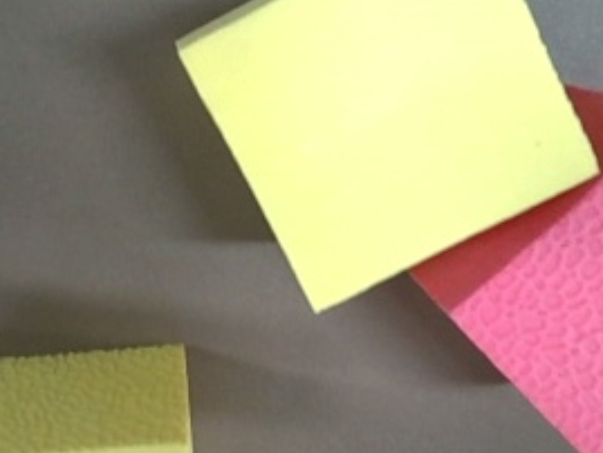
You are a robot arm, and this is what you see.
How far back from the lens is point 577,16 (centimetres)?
23.6 centimetres
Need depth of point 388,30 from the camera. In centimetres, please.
17.2 centimetres
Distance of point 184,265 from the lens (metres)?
0.235 metres
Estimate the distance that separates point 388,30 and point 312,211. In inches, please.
1.5 inches
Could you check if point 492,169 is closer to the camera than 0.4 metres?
Yes
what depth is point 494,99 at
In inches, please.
7.0 inches
